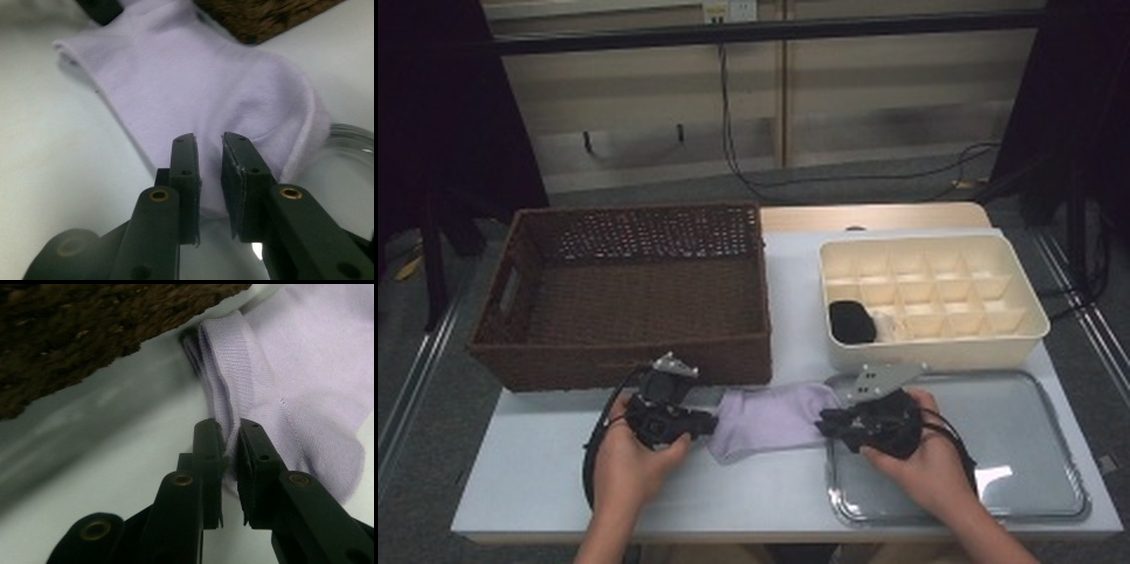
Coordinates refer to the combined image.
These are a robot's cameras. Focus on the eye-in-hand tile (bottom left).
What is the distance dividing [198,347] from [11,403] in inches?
3.06

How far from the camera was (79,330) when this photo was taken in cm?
8.7

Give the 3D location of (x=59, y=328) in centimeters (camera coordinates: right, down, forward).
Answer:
(-4.0, -3.0, 8.2)

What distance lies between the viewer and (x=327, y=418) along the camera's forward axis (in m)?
0.11

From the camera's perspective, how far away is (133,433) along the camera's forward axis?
0.360 ft

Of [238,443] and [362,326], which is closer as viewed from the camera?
[238,443]

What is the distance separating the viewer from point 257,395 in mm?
100

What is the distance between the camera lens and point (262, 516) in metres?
0.07

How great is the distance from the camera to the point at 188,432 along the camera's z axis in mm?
114

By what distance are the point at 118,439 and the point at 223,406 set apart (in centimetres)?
4.6

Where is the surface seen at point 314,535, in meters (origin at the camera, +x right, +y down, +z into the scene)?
(0.025, 0.022, 0.048)

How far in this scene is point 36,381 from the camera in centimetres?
9.1

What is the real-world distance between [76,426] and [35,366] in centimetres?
2.9

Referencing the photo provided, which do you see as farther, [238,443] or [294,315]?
[294,315]

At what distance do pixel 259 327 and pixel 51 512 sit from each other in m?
0.12

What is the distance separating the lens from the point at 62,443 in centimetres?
10.4

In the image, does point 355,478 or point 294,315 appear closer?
point 355,478
